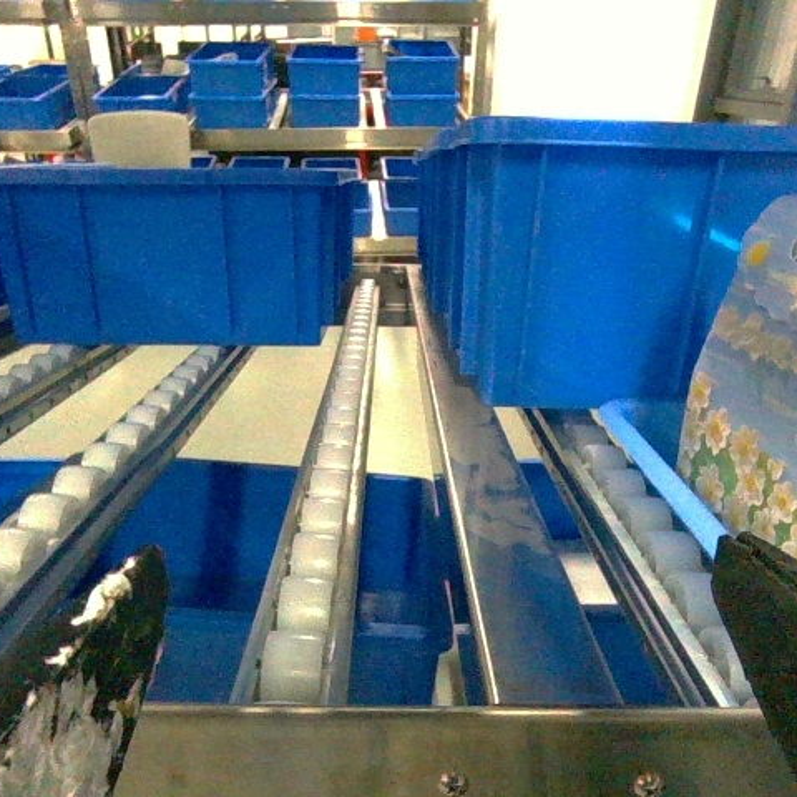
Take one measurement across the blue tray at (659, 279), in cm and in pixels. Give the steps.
Physical size ≈ 16.2 cm
Edges: (656, 397), (664, 123)
Size in the image = sqrt((664 - 656)^2 + (397 - 123)^2) = 274 px
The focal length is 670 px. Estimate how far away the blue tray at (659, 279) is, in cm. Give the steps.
Distance = focal length * physical size / size in the image = 670 * 16.2 / 274 = 39.6 cm
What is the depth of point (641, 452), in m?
0.343
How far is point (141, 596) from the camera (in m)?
0.089
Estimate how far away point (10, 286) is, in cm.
64.1
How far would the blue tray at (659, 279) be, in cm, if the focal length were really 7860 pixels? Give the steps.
Distance = focal length * physical size / size in the image = 7860 * 16.2 / 274 = 464.7 cm
